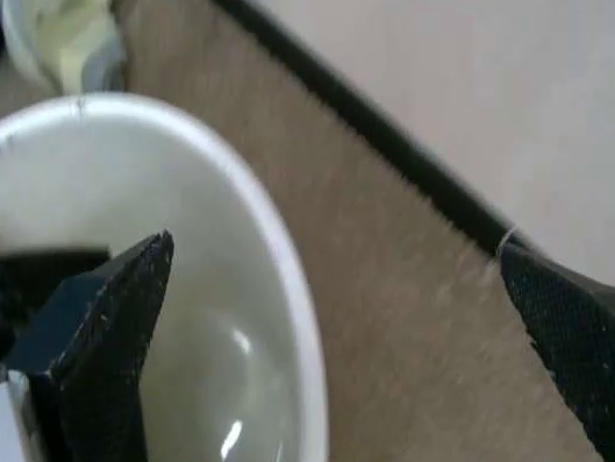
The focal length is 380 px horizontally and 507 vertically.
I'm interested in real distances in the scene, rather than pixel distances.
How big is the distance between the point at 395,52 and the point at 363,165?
0.427ft

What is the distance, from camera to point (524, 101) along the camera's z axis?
315 mm

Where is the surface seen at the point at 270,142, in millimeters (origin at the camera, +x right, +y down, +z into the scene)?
(-51, -90, 512)

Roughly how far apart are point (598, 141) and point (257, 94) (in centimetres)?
38.7

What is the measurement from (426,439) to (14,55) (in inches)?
25.29

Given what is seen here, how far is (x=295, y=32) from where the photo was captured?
49.0 centimetres

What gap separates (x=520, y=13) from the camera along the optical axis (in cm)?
27.7

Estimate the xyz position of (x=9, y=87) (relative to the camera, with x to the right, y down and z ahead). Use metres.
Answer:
(-0.445, -0.161, 0.536)

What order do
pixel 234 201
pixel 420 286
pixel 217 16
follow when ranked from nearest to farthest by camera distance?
pixel 234 201 < pixel 420 286 < pixel 217 16

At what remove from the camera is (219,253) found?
272mm

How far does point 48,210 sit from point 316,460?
20.8 cm

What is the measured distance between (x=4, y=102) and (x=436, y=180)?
2.013 feet

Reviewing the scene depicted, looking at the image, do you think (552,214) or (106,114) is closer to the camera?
(106,114)

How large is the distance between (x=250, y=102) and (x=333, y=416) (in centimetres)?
32.9

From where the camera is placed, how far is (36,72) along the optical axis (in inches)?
19.40

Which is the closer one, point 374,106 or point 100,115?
point 100,115

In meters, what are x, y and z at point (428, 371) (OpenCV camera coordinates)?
(0.132, 0.116, 0.418)

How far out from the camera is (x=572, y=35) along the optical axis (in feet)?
0.856

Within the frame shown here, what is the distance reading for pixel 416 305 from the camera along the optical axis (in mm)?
440

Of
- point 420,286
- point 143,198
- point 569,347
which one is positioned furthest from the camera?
point 420,286

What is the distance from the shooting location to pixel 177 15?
57.3 centimetres

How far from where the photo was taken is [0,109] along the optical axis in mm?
528

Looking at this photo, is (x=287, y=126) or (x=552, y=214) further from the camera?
(x=287, y=126)
